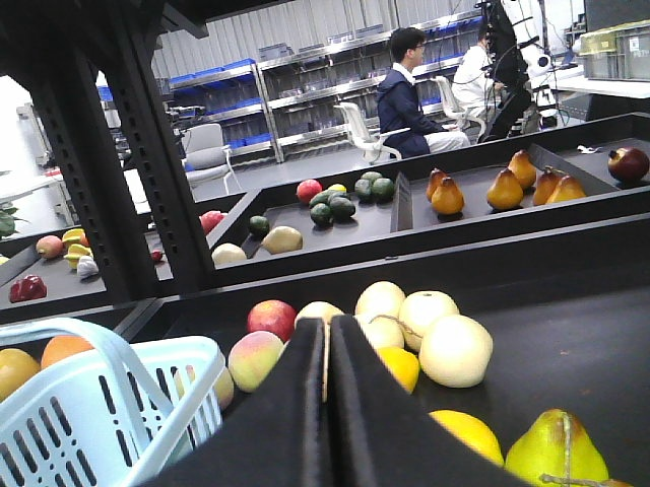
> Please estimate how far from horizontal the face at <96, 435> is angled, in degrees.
84
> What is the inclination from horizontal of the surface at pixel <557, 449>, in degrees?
39
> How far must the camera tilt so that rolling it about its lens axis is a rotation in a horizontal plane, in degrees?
71
